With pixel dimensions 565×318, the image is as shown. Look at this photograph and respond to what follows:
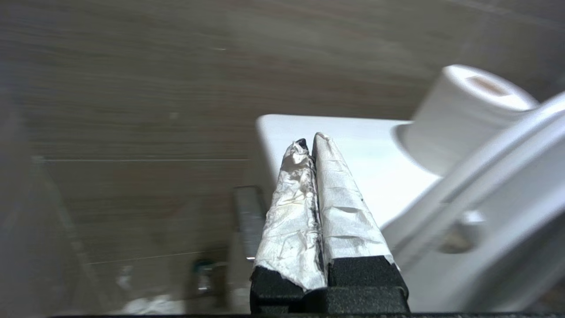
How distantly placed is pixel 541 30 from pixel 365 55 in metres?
0.376

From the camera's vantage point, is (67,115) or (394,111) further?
(394,111)

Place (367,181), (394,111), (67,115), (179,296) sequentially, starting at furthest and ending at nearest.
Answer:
(179,296) > (394,111) > (67,115) > (367,181)

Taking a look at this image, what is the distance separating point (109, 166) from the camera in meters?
0.447

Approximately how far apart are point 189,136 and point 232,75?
120mm

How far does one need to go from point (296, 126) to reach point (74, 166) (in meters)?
0.348

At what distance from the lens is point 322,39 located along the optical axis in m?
0.407

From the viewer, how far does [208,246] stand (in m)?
0.674

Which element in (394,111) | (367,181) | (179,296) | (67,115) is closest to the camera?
(367,181)

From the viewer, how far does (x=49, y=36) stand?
1.076 ft

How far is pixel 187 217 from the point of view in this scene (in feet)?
1.895

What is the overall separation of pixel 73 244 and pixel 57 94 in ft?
0.977

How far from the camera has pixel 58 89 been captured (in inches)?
14.24

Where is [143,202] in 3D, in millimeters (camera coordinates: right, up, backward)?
(-256, -73, -514)

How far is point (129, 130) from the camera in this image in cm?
41.5

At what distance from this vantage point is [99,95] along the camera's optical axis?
0.376 metres

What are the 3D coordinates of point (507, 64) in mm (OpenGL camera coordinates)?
(436, 191, -566)

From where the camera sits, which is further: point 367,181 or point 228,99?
point 228,99

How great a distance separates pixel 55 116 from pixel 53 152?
61mm

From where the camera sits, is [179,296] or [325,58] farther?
[179,296]

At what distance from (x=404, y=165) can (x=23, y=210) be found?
19.59 inches

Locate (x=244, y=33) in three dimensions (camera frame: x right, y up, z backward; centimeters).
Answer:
(-5.4, 16.6, -37.2)

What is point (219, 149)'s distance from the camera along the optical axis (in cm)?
48.2
